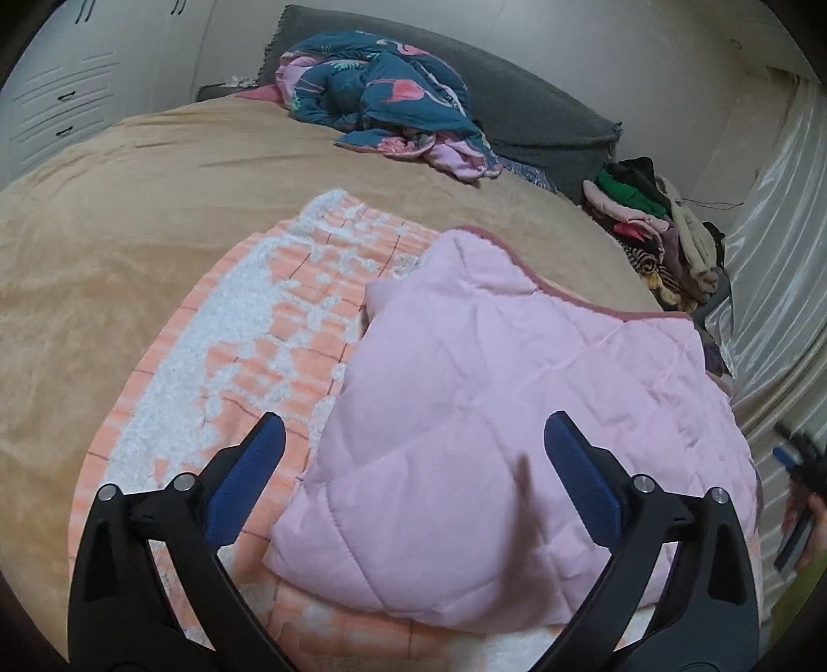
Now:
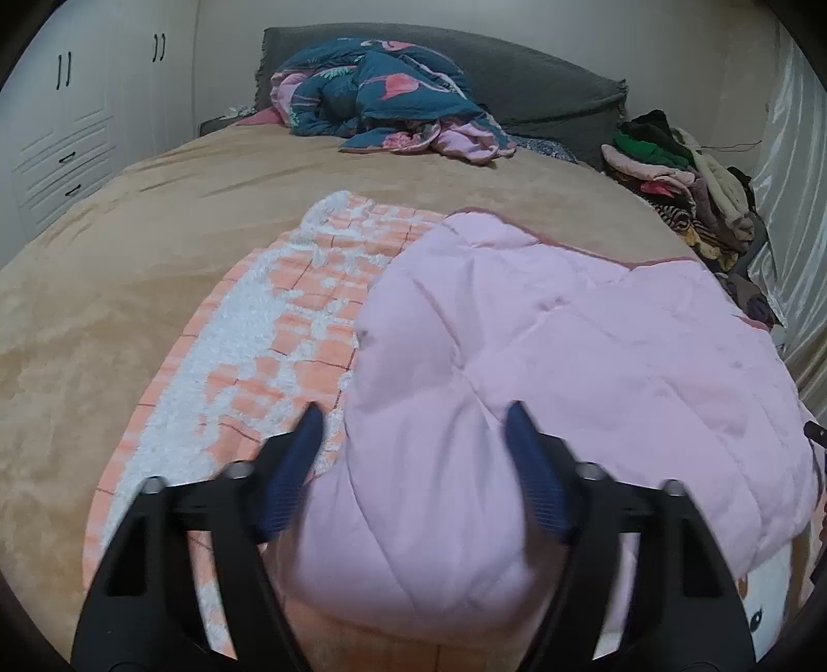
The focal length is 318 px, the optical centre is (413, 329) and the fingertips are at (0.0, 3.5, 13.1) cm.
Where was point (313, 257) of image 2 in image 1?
[311, 252]
